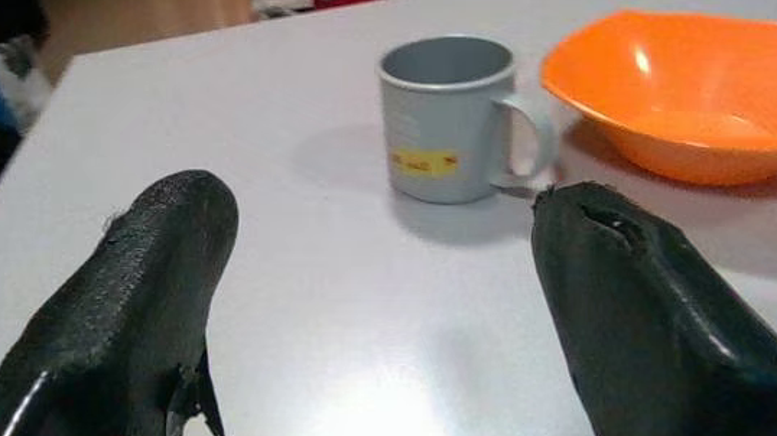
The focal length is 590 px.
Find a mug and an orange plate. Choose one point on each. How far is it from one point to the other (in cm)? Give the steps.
Mug: at (429, 139), depth: about 31.5 cm
Orange plate: at (685, 91), depth: about 39.6 cm
Offset in the image plane: about 19.1 cm
Depth offset = 39.6 - 31.5 = 8.1 cm
Total distance = sqrt(offset in the image plane^2 + depth offset^2) = sqrt(19.1^2 + 8.1^2) = 20.7 cm
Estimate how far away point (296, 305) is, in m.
0.289
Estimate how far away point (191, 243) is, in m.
0.079
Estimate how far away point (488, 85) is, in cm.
29.6
